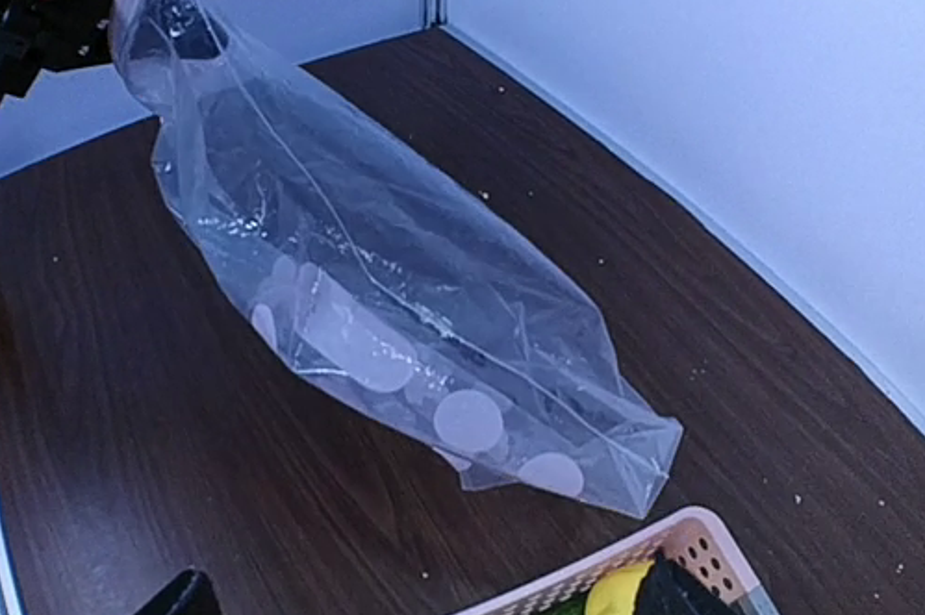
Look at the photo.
From the wrist camera's view, on which side of the gripper, left or right, could another object sit while sharing the yellow lemon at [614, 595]'s side?
A: right B: left
A
Suppose the yellow lemon were carried across to the other side of the gripper. Would the gripper then be to the right of it, as the camera sees it?
A: no B: yes
B
Would lifting the basket at [692, 536] straight up in the picture leave it on the right side of the image?
A: no B: yes
B
If this image were projected onto a see-through screen, is the basket at [692, 536] on the left or right for viewers behind the screen?
A: left B: right
A
